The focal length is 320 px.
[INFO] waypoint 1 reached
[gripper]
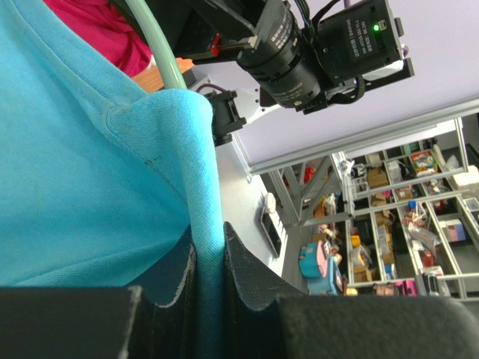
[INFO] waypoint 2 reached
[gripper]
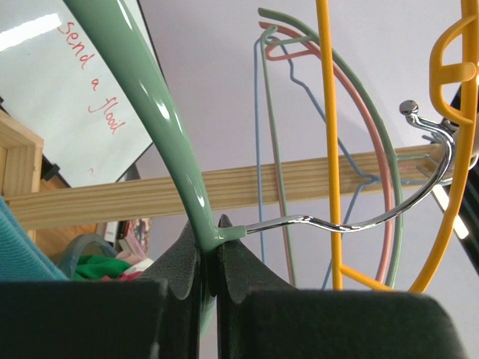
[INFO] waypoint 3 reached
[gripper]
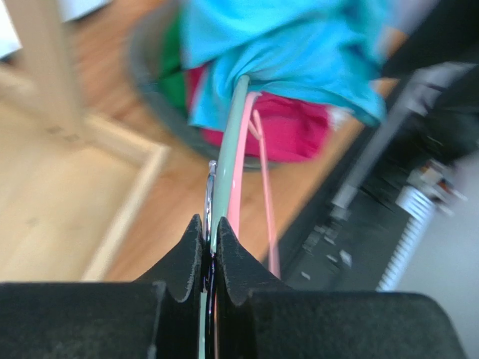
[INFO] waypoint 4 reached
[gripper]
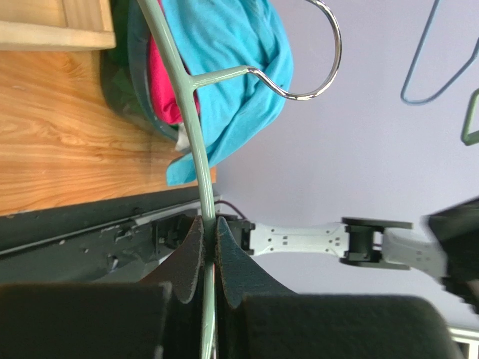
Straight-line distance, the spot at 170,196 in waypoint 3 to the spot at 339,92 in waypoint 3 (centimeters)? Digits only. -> 23.1
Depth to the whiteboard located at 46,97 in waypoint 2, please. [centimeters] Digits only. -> 46.6
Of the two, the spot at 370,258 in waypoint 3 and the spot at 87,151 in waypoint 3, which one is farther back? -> spot at 370,258 in waypoint 3
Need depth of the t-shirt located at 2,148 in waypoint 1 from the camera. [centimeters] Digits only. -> 15.8
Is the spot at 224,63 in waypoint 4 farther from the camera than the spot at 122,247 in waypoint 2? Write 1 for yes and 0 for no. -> 0
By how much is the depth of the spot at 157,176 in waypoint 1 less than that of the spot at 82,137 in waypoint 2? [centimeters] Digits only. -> 39.9
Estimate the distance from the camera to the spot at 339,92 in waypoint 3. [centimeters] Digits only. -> 34.0
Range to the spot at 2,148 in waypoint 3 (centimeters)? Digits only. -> 35.7
